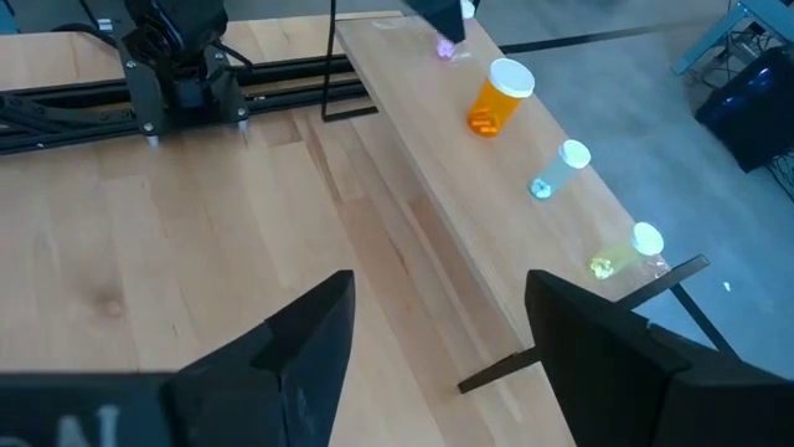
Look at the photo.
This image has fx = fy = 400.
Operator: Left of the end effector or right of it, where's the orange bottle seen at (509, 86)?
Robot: right
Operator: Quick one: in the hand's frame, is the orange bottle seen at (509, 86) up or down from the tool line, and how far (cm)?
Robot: up by 4.2
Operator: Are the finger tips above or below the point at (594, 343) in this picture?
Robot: Above
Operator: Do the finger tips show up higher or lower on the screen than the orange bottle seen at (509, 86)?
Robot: Lower
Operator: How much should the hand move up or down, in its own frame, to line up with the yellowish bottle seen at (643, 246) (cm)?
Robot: down by 7.6
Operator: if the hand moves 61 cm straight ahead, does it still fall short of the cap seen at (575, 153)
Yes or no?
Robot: No
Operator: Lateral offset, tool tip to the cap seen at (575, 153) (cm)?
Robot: right by 14.6
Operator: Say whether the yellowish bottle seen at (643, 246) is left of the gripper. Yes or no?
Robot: No
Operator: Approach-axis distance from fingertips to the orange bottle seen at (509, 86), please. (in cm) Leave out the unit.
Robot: 29.4
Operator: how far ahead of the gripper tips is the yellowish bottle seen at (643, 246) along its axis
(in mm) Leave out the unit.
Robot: 197
